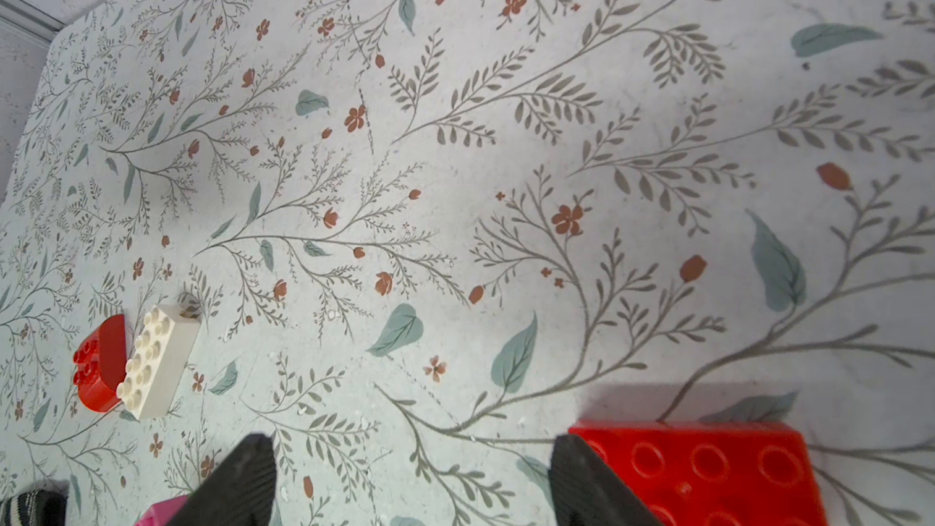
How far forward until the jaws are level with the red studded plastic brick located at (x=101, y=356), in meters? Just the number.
0.18
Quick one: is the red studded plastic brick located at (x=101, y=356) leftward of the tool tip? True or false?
true
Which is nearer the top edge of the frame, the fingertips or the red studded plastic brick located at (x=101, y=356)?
the red studded plastic brick located at (x=101, y=356)
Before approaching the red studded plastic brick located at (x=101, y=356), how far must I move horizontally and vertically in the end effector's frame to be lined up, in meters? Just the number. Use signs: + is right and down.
(-0.24, 0.14)
